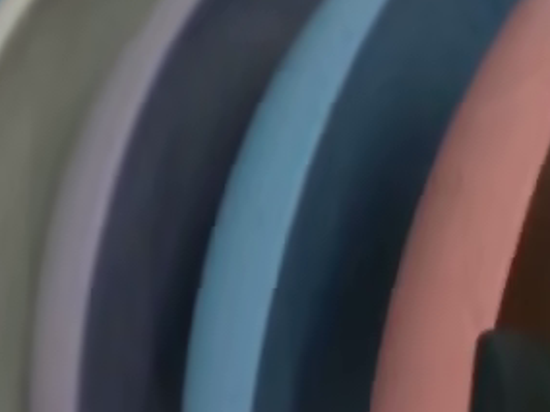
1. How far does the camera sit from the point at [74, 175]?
22 centimetres
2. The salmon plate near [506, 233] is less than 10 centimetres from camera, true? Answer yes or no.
no
